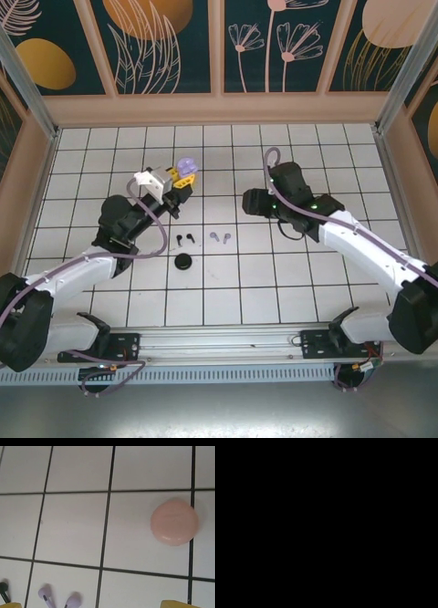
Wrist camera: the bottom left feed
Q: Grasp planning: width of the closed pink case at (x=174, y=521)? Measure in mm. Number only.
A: 50
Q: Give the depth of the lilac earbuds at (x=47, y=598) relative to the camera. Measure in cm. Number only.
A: 27.1
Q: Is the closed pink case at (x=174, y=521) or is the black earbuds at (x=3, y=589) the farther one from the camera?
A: black earbuds
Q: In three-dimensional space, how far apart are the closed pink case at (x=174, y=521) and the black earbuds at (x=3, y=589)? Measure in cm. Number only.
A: 23.9
